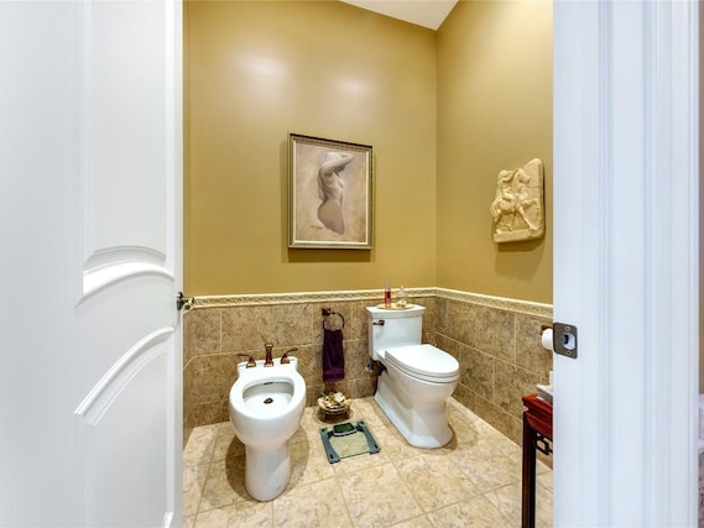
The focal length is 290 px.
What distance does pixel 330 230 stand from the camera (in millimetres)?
2036

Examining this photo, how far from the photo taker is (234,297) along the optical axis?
186 centimetres

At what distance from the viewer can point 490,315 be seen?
1.80m

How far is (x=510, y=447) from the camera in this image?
1.59 meters

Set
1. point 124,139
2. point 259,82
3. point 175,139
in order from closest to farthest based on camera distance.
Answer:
1. point 124,139
2. point 175,139
3. point 259,82

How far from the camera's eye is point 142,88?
2.03 feet

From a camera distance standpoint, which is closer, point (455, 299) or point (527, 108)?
point (527, 108)

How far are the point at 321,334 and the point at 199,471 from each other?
958 millimetres

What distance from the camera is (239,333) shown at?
1848mm

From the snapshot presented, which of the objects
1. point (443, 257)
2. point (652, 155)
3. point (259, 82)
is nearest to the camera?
point (652, 155)

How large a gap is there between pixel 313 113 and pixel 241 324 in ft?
4.94

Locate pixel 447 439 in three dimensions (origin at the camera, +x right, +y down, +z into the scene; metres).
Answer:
(0.53, 0.99, 1.63)

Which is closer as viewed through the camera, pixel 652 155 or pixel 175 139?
pixel 652 155

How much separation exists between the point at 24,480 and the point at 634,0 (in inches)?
39.4

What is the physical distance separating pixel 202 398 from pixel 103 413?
152 centimetres

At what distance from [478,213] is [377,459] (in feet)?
5.14

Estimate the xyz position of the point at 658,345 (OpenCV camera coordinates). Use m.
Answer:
(0.44, 0.12, 0.42)

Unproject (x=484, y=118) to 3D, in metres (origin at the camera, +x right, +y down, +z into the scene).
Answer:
(0.85, -0.93, 1.86)

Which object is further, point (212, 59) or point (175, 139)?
point (212, 59)

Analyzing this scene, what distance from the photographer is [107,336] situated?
0.49m

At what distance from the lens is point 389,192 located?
2205mm

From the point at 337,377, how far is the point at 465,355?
886 mm

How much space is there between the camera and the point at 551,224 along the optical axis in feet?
4.75
